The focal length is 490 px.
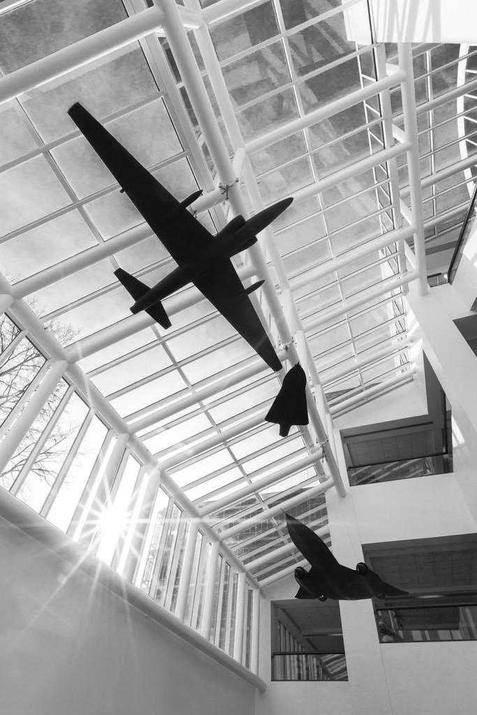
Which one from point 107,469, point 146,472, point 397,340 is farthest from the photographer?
point 397,340

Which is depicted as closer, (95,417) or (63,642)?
(63,642)

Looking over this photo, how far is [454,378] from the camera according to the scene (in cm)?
1545

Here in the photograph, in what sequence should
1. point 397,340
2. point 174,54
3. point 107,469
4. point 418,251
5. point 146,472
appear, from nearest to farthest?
point 174,54 < point 107,469 < point 146,472 < point 418,251 < point 397,340

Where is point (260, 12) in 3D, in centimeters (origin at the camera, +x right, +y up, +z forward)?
(48, 735, 1041)

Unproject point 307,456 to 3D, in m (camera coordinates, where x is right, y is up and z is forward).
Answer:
(2.60, -3.74, 18.38)

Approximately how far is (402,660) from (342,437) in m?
10.0

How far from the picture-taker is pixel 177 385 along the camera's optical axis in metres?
13.8

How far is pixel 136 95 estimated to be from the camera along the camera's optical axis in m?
8.73

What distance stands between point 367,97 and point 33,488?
11515mm

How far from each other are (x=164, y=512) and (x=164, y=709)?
5241 mm

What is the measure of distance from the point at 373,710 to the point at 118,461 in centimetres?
1095

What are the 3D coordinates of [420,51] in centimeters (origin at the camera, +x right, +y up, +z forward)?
(498, 836, 1336)

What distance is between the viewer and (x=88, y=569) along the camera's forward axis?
8898 mm

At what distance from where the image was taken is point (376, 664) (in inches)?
600

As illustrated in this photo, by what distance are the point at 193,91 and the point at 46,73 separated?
2.22 m

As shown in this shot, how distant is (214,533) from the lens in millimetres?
17547

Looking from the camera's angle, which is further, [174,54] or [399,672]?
[399,672]

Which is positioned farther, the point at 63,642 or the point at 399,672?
the point at 399,672

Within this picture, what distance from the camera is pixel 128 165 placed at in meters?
5.80

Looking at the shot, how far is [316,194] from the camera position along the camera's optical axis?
13.2 meters

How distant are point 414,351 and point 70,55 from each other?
19300 millimetres

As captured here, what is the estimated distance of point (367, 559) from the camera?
63.0ft
